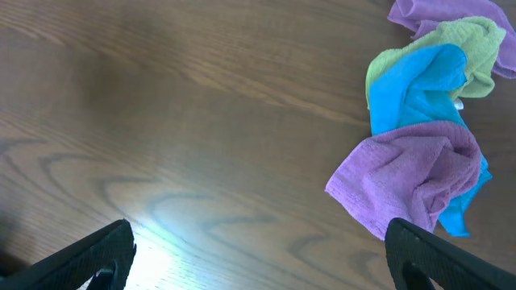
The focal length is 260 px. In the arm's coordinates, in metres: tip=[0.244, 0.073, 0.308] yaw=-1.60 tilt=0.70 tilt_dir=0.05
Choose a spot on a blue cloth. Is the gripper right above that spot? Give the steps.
Blue cloth: at (411, 101)
Going straight down, the gripper lands at: (269, 221)
Gap right in the picture ~ 0.212 m
Gap up in the picture ~ 0.174 m
Picture right, in the arm's axes = (cos(yaw), sin(yaw)) = (cos(-1.60), sin(-1.60)) = (-0.029, -1.000)
Picture up, in the arm's axes = (-sin(yaw), cos(yaw)) = (1.000, -0.029)
Move = gap right * picture right + gap up * picture up = 0.212 * (-0.029, -1.000) + 0.174 * (1.000, -0.029) = (0.168, -0.217) m
Goal = tip + move = (0.244, 0.073) + (0.168, -0.217) = (0.412, -0.144) m
Length of the move = sqrt(0.168**2 + (-0.217)**2) = 0.274 m
Lined up (within 0.02 m)? 0.274 >= 0.02, so no
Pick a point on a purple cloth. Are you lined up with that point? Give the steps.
Purple cloth: at (411, 167)
Going straight down, the gripper lands at: (269, 221)
Gap right in the picture ~ 0.193 m
Gap up in the picture ~ 0.073 m
Picture right, in the arm's axes = (cos(yaw), sin(yaw)) = (cos(-1.60), sin(-1.60)) = (-0.029, -1.000)
Picture up, in the arm's axes = (-sin(yaw), cos(yaw)) = (1.000, -0.029)
Move = gap right * picture right + gap up * picture up = 0.193 * (-0.029, -1.000) + 0.073 * (1.000, -0.029) = (0.067, -0.195) m
Goal = tip + move = (0.244, 0.073) + (0.067, -0.195) = (0.311, -0.122) m
Length of the move = sqrt(0.067**2 + (-0.195)**2) = 0.206 m
Lined up (within 0.02 m)? 0.206 >= 0.02, so no
